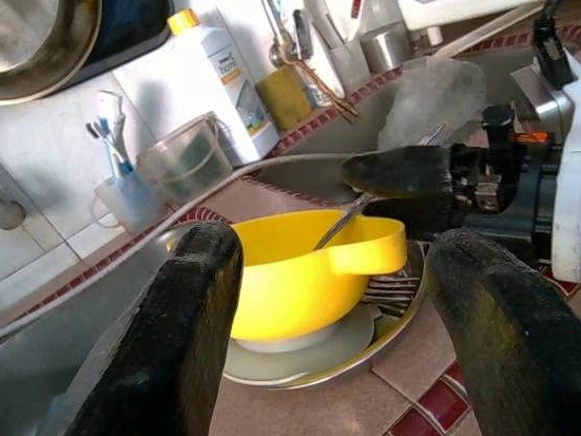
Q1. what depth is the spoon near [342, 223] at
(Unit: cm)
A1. 26.5

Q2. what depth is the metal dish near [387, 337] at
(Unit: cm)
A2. 22.6

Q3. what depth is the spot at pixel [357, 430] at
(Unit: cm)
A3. 20.6

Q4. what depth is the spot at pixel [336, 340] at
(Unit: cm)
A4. 23.7

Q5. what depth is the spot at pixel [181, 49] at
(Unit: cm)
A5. 59.0

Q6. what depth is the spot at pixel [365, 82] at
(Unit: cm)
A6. 75.7

